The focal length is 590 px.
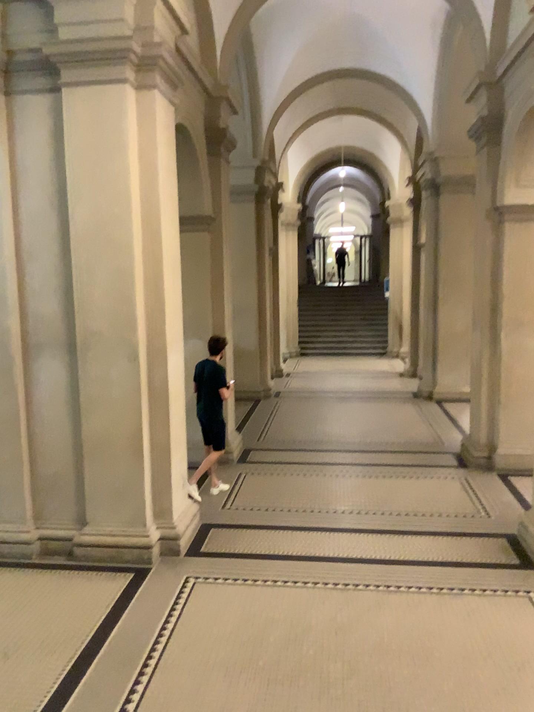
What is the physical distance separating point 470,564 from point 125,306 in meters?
3.59

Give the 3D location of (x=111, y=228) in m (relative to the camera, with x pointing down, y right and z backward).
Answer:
(-1.03, -1.29, -4.84)

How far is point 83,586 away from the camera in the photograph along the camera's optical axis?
465 cm

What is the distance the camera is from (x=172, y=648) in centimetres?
384

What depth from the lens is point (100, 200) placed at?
4.83 metres

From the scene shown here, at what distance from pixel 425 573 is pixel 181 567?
2.01m

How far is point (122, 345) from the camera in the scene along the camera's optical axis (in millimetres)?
4914

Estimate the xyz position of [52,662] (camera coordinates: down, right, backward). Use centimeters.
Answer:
(194, -136, -372)

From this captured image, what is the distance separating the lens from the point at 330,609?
14.1 feet

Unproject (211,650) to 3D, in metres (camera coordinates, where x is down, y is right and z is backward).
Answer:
(1.92, -0.37, -3.81)

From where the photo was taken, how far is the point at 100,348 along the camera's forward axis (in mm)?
4879

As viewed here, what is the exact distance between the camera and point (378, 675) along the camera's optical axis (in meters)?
3.55

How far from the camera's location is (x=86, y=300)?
4.84 metres

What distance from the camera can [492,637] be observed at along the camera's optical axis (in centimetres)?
393
